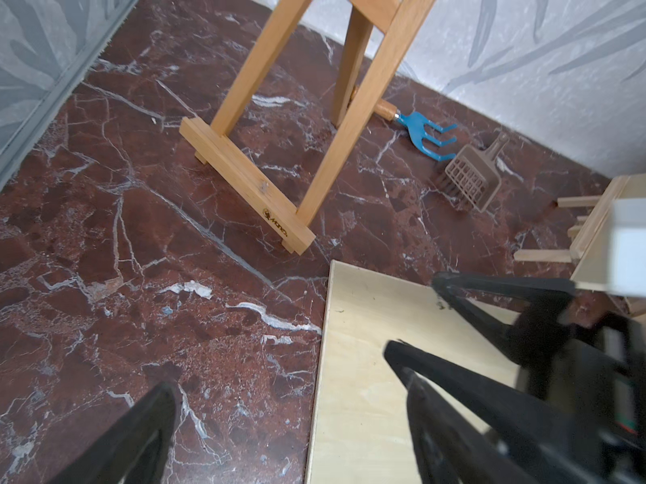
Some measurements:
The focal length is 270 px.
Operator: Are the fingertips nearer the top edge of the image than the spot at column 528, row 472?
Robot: yes
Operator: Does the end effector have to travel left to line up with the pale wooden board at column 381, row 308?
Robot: no
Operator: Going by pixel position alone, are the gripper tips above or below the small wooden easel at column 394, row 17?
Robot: below
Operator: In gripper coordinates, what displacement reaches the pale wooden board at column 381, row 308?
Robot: right: 4.7in; down: 5.7in; forward: 8.4in
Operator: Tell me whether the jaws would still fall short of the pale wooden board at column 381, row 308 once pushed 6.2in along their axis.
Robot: yes
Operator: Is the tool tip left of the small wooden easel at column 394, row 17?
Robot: yes
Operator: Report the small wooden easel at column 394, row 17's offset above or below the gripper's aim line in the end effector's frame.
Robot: up: 5.4in
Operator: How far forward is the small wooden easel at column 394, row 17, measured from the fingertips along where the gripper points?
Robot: 7.5in
